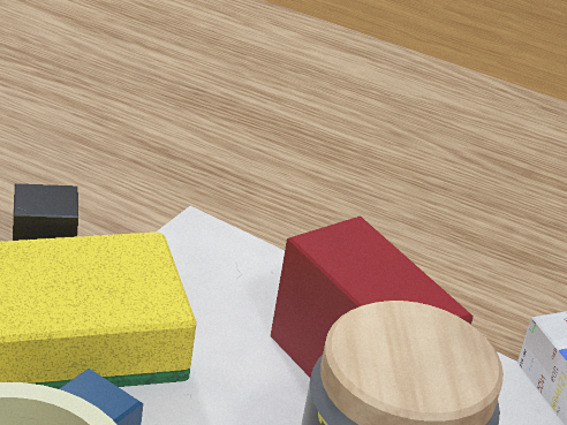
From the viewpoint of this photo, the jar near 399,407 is 0.498 meters away.
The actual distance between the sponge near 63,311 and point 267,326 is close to 0.109 meters.
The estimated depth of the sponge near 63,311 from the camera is 0.625 meters.
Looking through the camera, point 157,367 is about 0.640 meters away.
